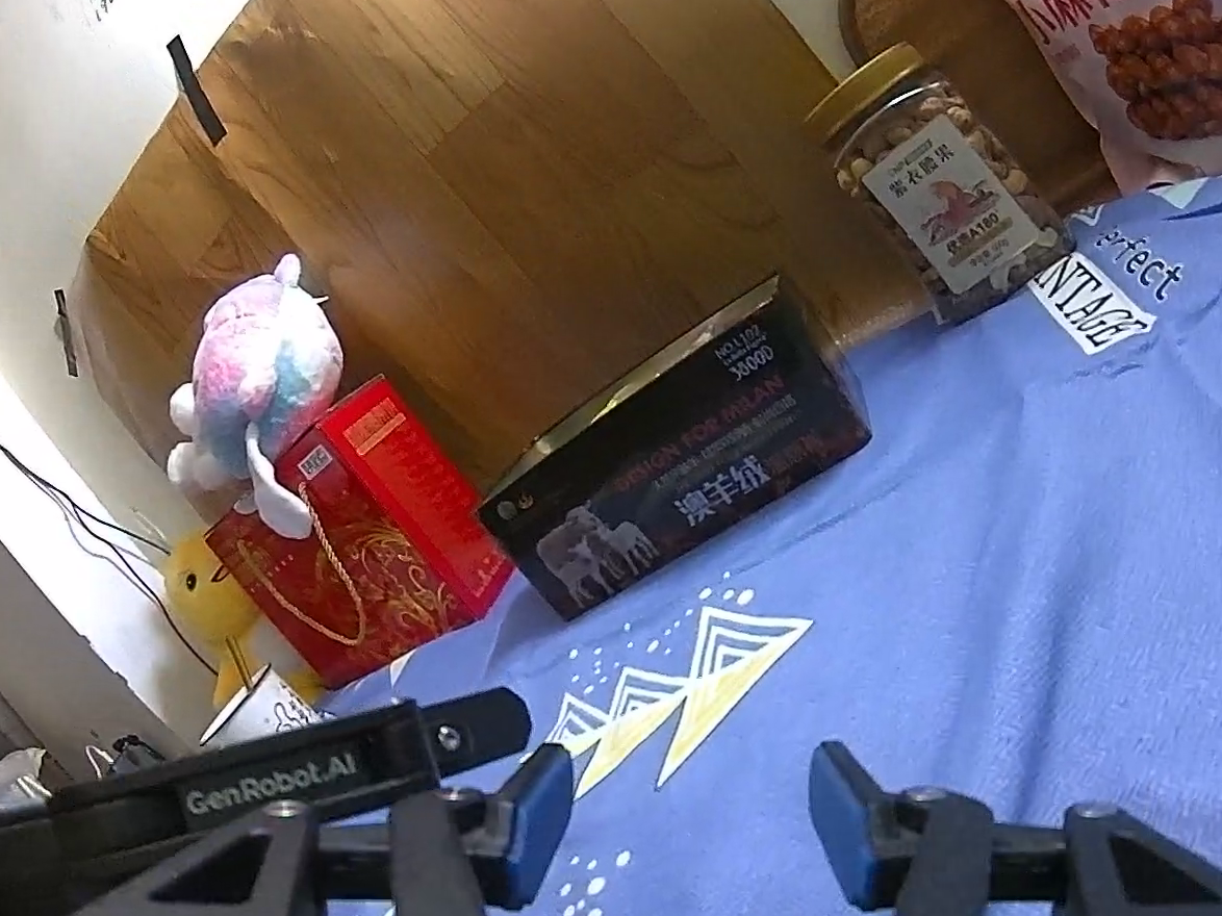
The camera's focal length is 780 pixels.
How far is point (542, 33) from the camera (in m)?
0.43
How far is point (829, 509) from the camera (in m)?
0.33
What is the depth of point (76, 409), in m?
0.68
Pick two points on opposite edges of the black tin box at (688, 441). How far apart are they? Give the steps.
Physical span ~ 20.2 cm
Endpoints: (509, 554), (835, 350)
Apparent span = sqrt((835 - 509)**2 + (554 - 350)**2) = 385 px
